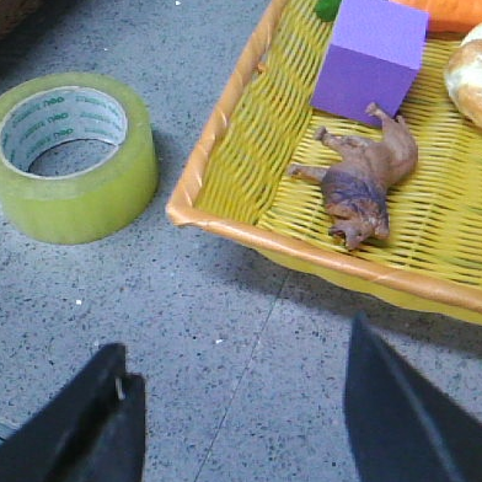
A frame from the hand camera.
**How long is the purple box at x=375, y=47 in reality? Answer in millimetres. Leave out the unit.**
82

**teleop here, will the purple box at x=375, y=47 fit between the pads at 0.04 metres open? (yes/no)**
no

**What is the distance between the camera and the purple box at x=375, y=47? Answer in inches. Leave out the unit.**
15.5

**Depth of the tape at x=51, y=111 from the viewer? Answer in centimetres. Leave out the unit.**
41.6

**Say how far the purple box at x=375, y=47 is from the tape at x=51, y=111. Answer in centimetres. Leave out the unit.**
22.1

